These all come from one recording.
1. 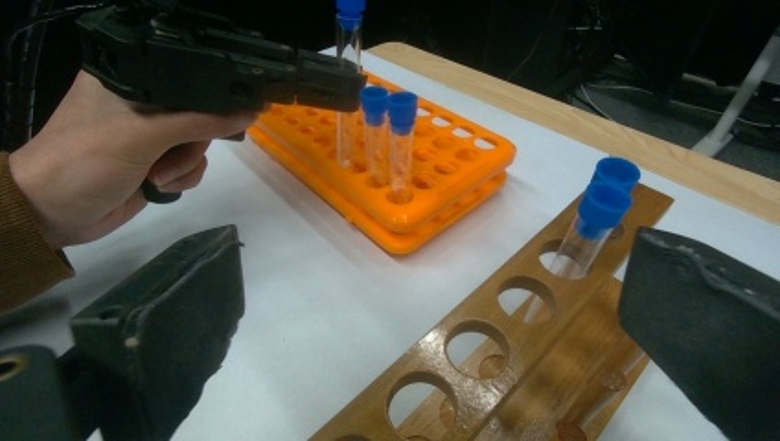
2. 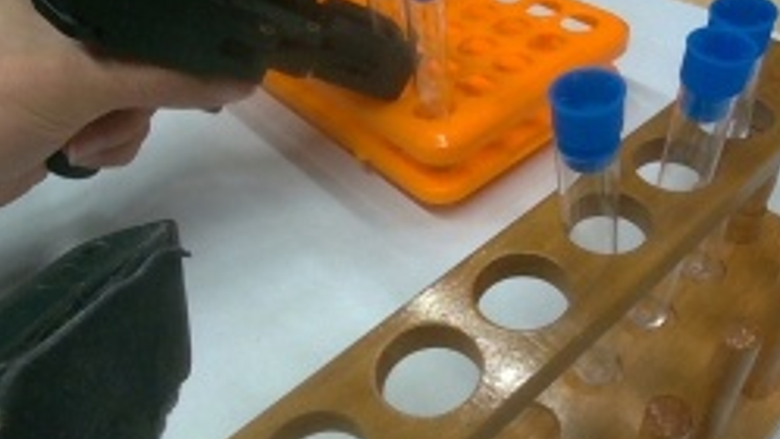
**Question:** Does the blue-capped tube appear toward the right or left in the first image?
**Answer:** right

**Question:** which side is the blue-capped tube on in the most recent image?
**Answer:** right

